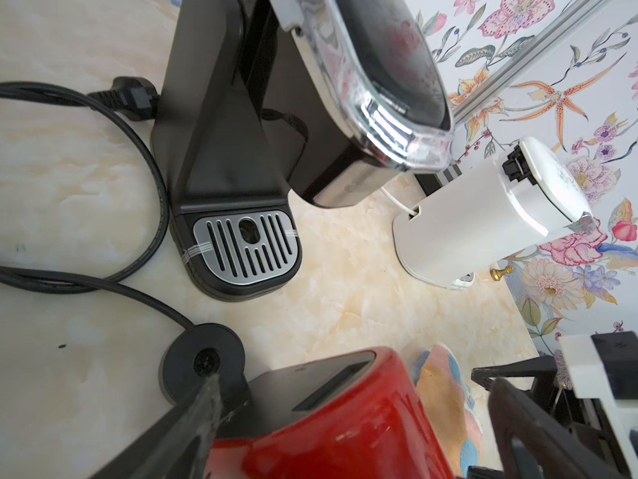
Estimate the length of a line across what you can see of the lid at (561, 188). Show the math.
Real size ≈ 12.2 cm
Endpoints: (526, 136), (581, 217)
Apparent size = √((581 − 526)² + (217 − 136)²) = 98 px
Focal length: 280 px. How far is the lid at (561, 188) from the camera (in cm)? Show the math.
Depth = focal length × real size ÷ apparent size = 280 × 12.2 ÷ 98 = 34.9 cm
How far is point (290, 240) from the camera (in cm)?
30.8
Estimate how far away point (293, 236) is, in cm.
31.3
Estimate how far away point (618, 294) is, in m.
0.609
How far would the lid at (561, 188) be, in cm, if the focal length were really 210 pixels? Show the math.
Depth = focal length × real size ÷ apparent size = 210 × 12.2 ÷ 98 = 26.1 cm
